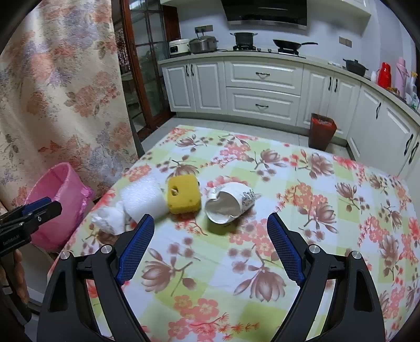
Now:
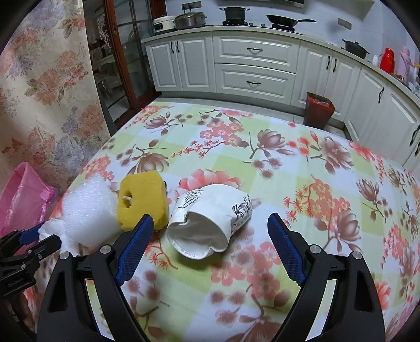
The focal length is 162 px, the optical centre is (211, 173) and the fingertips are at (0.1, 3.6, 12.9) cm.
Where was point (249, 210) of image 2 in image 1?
[253, 199]
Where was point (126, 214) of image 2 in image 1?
[174, 199]
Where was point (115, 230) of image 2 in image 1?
[163, 211]
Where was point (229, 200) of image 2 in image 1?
[241, 189]
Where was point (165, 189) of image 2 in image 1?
[198, 187]
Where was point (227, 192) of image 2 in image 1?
[240, 185]
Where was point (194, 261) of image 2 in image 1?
[219, 227]
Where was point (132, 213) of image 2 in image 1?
[178, 199]
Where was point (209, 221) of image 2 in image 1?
[232, 197]
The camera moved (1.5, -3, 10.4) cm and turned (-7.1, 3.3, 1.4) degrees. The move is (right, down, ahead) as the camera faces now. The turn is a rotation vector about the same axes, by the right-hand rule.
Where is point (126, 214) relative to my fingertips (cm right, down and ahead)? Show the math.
Match in image 1: (174, 199)
Lens distortion: too large to triangulate
Estimated depth ≈ 14.7 cm
Right of the camera ≈ -8.8 cm
Down from the camera ≈ 4.2 cm
From the fingertips = (right, down, depth) - fingertips = (-8.8, 4.2, 14.7) - (0.1, 3.6, 12.9) = (-8.9, 0.6, 1.8) cm
Between the fingers? no
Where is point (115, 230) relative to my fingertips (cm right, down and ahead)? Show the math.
Match in image 1: (163, 211)
Lens distortion: too large to triangulate
Estimated depth ≈ 15.1 cm
Right of the camera ≈ -10.7 cm
Down from the camera ≈ 6.3 cm
From the fingertips = (right, down, depth) - fingertips = (-10.7, 6.3, 15.1) - (0.1, 3.6, 12.9) = (-10.8, 2.7, 2.2) cm
Between the fingers? no
